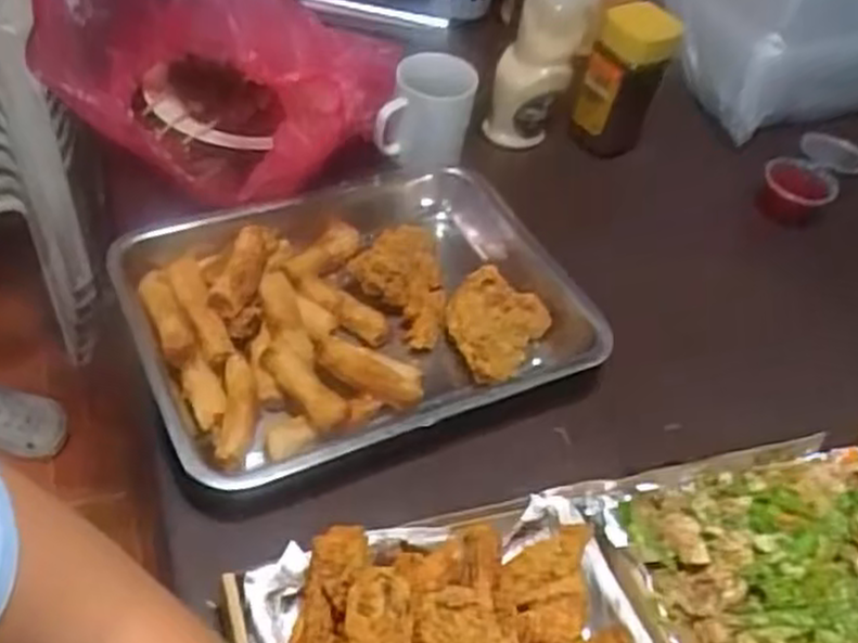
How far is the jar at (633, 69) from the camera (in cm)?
88.4
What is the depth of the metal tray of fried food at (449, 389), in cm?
70.9
